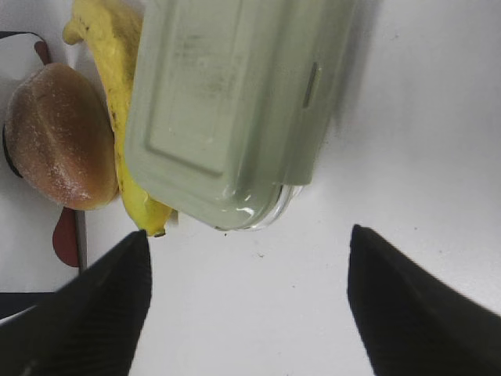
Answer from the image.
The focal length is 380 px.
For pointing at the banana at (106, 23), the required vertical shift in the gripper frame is up.
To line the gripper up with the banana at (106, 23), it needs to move 8.7 centimeters left.
